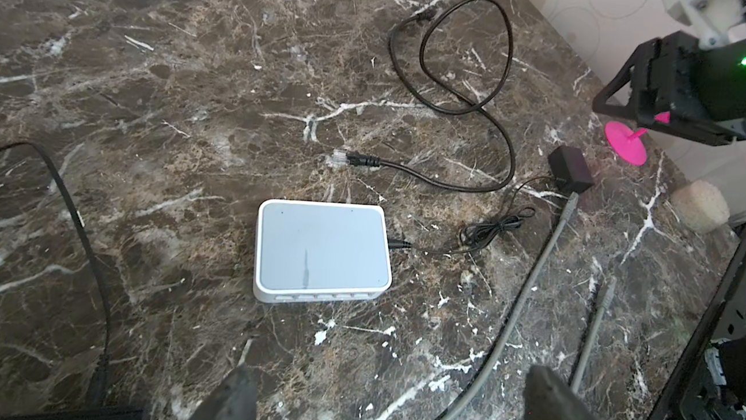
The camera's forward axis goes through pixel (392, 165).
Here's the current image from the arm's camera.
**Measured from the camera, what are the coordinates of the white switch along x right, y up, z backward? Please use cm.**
(-5.2, -6.0, -29.9)

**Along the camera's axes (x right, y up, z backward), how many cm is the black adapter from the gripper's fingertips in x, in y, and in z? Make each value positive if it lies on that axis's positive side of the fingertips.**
(21.8, 5.0, -37.3)

